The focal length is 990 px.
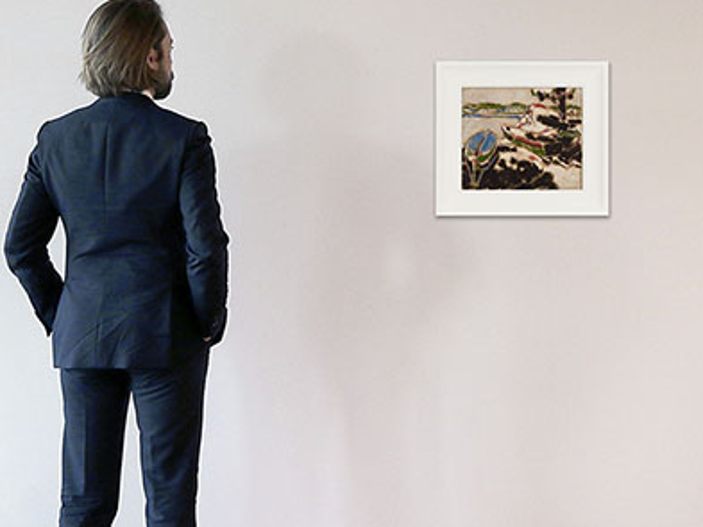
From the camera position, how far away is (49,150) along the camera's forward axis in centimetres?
244

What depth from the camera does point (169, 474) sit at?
2447 mm

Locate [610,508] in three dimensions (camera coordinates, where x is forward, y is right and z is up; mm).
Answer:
(2924, 774, -733)

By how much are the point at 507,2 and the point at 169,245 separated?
1.23 metres

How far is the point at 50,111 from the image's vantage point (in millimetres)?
3033

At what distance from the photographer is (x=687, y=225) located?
2854 millimetres

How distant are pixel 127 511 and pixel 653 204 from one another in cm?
181

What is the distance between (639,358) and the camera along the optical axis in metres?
2.90

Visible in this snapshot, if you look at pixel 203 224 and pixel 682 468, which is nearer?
pixel 203 224

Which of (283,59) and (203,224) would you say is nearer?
(203,224)

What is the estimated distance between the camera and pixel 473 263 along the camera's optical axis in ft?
9.62

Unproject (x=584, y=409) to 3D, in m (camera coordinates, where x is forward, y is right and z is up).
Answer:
(2.92, 0.69, -0.44)

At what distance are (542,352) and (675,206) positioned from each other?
0.59 metres

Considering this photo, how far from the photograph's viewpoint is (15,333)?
122 inches

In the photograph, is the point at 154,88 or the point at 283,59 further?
the point at 283,59

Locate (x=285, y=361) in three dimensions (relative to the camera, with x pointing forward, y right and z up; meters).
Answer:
(3.01, -0.19, -0.29)

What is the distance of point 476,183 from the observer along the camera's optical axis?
2.92 metres

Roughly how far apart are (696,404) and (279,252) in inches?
52.0

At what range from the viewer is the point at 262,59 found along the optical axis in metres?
2.95

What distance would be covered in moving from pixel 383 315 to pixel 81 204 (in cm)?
96

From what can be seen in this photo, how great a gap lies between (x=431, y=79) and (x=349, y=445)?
112 centimetres
